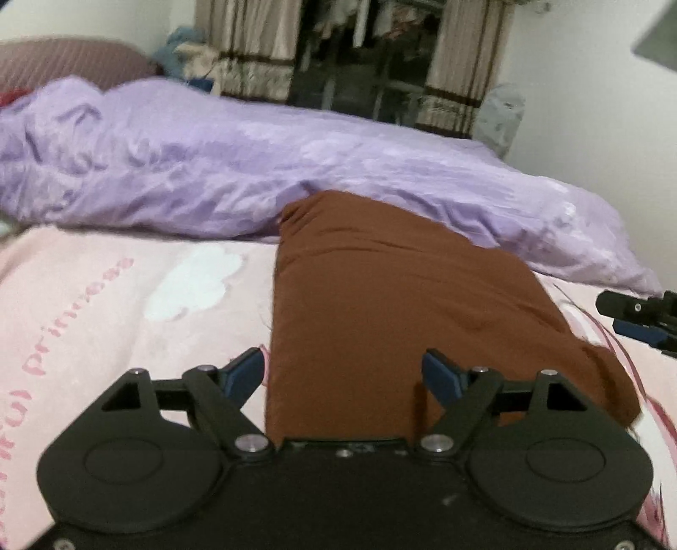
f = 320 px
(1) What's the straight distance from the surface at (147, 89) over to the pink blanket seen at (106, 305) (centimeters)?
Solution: 127.3
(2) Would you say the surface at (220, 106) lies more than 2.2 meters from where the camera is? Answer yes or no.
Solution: No.
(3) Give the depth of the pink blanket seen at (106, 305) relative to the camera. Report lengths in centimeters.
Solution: 27.2
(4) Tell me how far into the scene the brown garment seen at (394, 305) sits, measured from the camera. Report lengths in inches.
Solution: 8.3
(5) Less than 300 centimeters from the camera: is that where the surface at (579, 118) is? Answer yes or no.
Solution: Yes.
